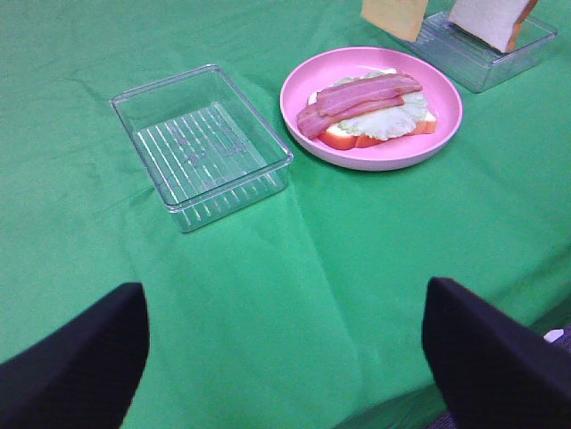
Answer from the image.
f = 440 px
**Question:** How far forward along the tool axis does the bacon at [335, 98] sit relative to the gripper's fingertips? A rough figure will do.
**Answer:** 42 centimetres

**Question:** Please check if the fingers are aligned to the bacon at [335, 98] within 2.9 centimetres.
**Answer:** no

